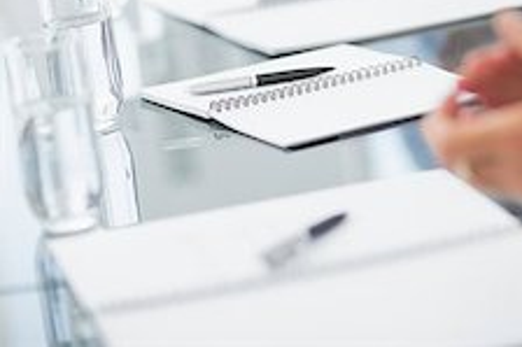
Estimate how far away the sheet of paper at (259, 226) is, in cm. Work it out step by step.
Opposite edges: (64, 279), (491, 199)
Actual span across the view ≈ 35.8 cm
Span in the image = √((491 − 64)² + (279 − 199)²) = 434 px
Focal length ≈ 2970 px
Distance = focal length × actual span / span in the image = 2970 × 35.8 / 434 = 245.0 cm
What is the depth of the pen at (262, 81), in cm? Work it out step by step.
Opposite edges: (191, 92), (332, 68)
Actual span across the view ≈ 14.2 cm
Span in the image = √((332 − 191)² + (92 − 68)²) = 143 px
Distance = focal length × actual span / span in the image = 2970 × 14.2 / 143 = 294.9 cm
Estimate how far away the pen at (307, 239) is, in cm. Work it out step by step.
Opposite edges: (264, 264), (348, 214)
Actual span across the view ≈ 7.9 cm
Span in the image = √((348 − 264)² + (264 − 214)²) = 98 px
Distance = focal length × actual span / span in the image = 2970 × 7.9 / 98 = 239.4 cm
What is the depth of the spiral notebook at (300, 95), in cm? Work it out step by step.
Opposite edges: (142, 95), (455, 76)
Actual span across the view ≈ 30.5 cm
Span in the image = √((455 − 142)² + (95 − 76)²) = 314 px
Distance = focal length × actual span / span in the image = 2970 × 30.5 / 314 = 288.5 cm
